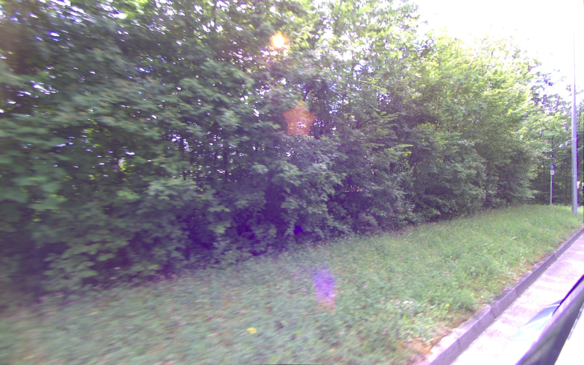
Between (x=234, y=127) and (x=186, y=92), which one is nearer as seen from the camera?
(x=186, y=92)

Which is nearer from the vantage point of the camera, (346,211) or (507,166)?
(346,211)

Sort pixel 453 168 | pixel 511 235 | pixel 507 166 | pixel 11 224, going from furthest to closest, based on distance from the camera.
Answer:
pixel 507 166 > pixel 453 168 > pixel 511 235 > pixel 11 224

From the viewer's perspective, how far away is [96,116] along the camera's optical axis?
306 centimetres

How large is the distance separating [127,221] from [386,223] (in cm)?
600

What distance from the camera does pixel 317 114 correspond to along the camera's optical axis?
640 cm

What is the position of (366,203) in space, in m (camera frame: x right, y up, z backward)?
(2.00, -0.59, -7.69)

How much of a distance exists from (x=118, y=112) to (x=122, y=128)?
161mm

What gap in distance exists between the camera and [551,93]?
20439 mm

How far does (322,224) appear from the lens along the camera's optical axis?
6839 millimetres

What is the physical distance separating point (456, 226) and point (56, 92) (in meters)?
7.67

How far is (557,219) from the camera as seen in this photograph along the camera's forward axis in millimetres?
8941

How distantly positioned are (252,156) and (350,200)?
3.71 metres

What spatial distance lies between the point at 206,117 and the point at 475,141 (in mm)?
10451

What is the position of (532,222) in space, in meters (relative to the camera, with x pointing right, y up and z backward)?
(6.71, -1.16, -8.31)

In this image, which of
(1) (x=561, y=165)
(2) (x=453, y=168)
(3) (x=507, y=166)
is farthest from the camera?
(1) (x=561, y=165)

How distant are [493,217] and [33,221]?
1043cm

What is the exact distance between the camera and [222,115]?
3.94 m

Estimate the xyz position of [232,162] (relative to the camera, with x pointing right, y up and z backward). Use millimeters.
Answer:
(-795, 225, -4301)

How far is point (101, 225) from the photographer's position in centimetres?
339

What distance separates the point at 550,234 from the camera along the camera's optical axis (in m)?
6.87

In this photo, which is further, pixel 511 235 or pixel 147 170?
pixel 511 235

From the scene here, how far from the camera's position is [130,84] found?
3237 millimetres
